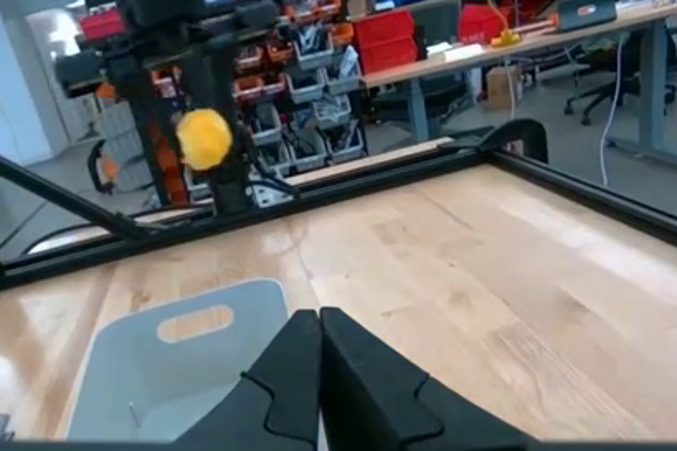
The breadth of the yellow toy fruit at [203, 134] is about 4.1 centimetres.
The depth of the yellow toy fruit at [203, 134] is 42.4 centimetres.
